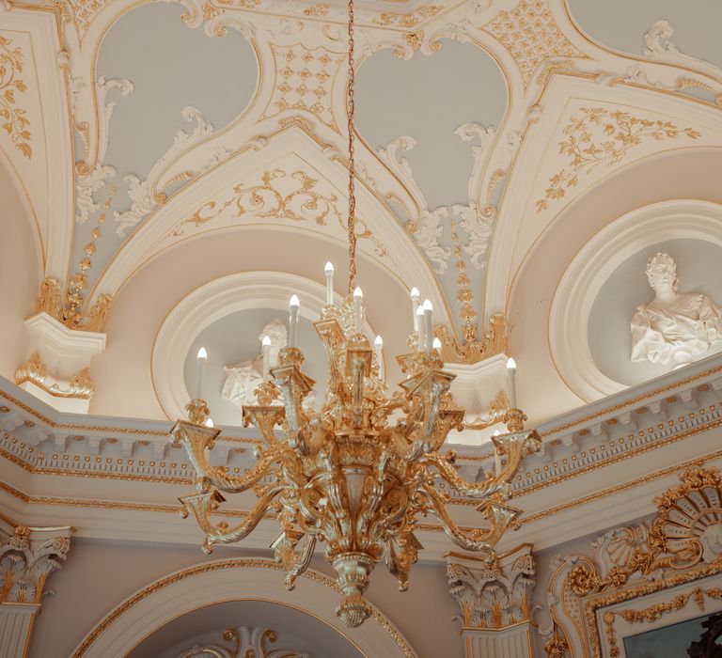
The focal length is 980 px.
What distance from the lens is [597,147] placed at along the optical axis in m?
9.01

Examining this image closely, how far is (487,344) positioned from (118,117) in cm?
395

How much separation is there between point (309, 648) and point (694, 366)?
396 cm

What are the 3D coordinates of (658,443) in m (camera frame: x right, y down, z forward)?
(2.31, 0.89, 7.58)

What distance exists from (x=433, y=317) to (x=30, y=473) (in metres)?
3.79

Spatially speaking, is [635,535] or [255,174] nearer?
[635,535]

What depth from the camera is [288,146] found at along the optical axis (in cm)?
930

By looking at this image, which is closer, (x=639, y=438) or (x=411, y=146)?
(x=639, y=438)

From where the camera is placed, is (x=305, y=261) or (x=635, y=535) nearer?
(x=635, y=535)

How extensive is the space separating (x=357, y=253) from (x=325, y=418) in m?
4.94

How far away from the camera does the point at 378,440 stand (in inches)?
185

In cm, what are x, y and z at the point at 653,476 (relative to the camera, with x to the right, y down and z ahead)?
(224, 113, 750)

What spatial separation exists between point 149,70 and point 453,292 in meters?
3.45

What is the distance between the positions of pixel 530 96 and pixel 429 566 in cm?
428

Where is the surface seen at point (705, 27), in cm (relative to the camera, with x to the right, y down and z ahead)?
(283, -248, 805)

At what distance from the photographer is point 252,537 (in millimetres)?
8078

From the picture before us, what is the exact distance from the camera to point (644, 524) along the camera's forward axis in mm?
7492

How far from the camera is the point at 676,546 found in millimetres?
7250

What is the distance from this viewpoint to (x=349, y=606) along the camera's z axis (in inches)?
178

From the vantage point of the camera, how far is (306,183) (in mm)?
9477

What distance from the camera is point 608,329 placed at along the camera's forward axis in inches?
347
